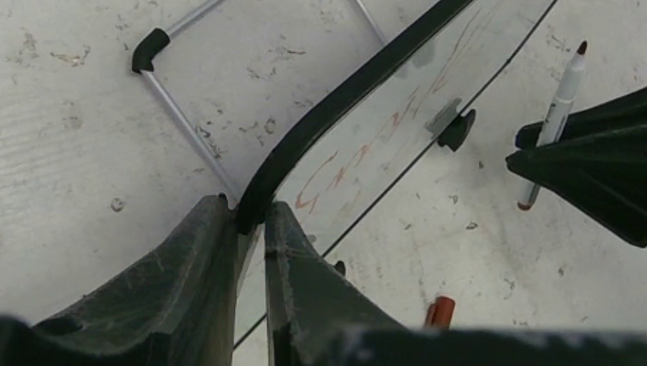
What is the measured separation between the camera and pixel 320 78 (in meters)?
0.380

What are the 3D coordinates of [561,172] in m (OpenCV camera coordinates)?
(0.127, -0.006, 0.345)

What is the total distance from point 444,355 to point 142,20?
1.039 ft

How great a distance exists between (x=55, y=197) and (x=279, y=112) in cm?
13.5

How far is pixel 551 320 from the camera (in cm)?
47.4

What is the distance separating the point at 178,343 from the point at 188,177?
0.260 metres

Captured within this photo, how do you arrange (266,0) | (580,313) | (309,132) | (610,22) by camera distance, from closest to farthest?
(309,132)
(266,0)
(580,313)
(610,22)

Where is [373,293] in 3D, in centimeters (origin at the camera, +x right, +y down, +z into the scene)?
(2.9, 6.6, 38.6)

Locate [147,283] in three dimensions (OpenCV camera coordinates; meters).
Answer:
(-0.026, 0.015, 0.090)

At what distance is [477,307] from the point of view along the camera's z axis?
0.433 m

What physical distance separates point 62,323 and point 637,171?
12.17 inches

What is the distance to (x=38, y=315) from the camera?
0.911 feet

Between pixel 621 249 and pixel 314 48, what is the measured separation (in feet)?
1.056

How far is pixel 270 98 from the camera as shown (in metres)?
0.358

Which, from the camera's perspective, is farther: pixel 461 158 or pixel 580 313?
pixel 580 313

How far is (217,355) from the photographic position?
0.116 metres

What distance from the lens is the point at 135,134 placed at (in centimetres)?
31.1

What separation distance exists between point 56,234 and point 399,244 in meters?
0.209

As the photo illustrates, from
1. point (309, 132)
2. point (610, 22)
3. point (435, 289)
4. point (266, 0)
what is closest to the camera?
point (309, 132)

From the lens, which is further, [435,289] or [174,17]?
[435,289]

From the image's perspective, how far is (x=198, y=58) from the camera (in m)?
0.335

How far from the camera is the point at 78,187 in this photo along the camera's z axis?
0.293m

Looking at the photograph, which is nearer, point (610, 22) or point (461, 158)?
point (461, 158)
